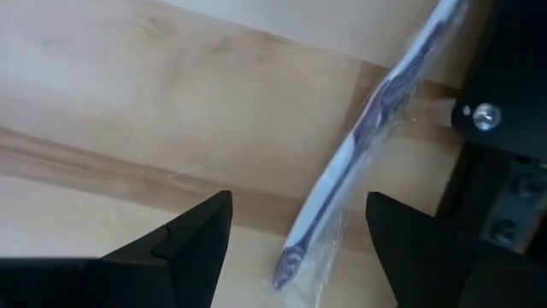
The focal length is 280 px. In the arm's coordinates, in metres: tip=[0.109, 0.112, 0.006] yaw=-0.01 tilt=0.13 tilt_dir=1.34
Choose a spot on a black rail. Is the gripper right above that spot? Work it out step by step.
Black rail: pixel (504, 188)
Going straight down, the gripper lands at: (294, 185)
Offset right in the image ≈ 0.080 m
Offset up in the image ≈ 0.007 m
Image right, in the arm's axes = (cos(yaw), sin(yaw)) = (cos(-0.01), sin(-0.01)) = (1.000, -0.010)
Image up, in the arm's axes = (-sin(yaw), cos(yaw)) = (0.010, 1.000)
Move = offset right * image right + offset up * image up = 0.080 * (1.000, -0.010) + 0.007 * (0.010, 1.000) = (0.080, 0.006) m
Goal = tip + move = (0.109, 0.112) + (0.080, 0.006) = (0.189, 0.118) m
Length of the move = sqrt(0.080^2 + 0.006^2) = 0.080 m
Lined up (within 0.02 m)? 0.080 >= 0.02, so no
